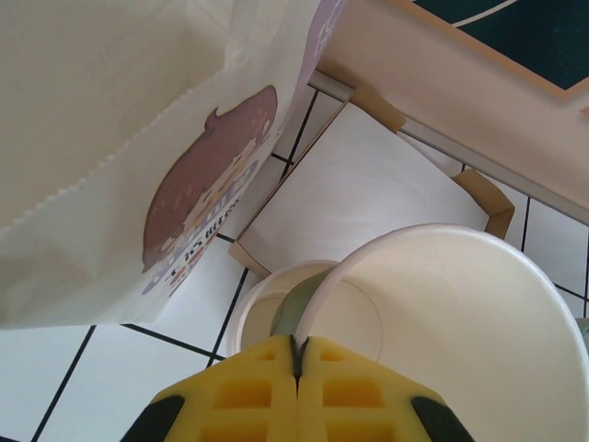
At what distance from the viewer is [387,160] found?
0.373 meters

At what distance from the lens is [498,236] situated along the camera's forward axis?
1.215ft

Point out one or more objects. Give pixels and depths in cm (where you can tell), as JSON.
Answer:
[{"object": "lidless green paper cup", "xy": [460, 313], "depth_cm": 13.2}, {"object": "white printed paper bag", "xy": [120, 138]}]

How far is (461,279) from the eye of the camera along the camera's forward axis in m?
0.123

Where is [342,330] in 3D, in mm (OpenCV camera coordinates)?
(21, 45, 154)

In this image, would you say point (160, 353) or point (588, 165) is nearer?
point (160, 353)

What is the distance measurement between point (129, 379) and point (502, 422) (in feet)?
0.892

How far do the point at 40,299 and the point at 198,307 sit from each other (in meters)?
0.258

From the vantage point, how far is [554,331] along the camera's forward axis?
0.354ft

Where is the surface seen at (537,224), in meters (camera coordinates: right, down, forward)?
(0.307, 0.001, 0.451)

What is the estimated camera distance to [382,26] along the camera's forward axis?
0.357 metres

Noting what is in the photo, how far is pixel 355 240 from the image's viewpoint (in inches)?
13.52

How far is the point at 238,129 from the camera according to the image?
0.356ft

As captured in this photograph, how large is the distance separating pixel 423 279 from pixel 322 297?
6.2cm

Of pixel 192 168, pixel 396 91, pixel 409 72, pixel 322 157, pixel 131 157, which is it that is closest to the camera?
pixel 131 157

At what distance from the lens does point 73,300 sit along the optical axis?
85 millimetres

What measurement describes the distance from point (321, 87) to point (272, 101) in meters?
0.307

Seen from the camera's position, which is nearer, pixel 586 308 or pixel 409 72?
pixel 409 72
